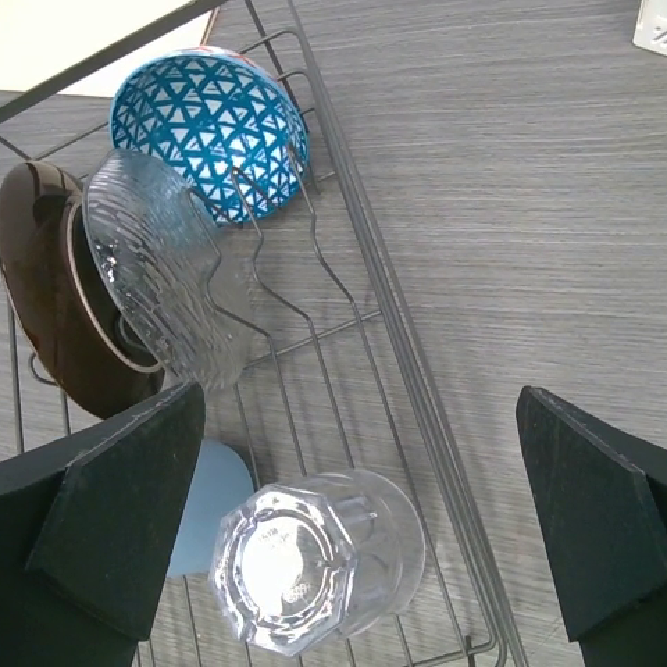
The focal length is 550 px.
Lateral avoidance of the bowl seen at (203,110): which direction should the gripper move? -> right
Is your hand currently to the right of the light blue cup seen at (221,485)? True or false? -> true
Looking at this image, if the gripper moves 0.4 m forward, will the fingertips travel beyond the bowl seen at (203,110)? True or false? -> true
To head to the light blue cup, should the bowl seen at (203,110) move down or up in the image? -> down
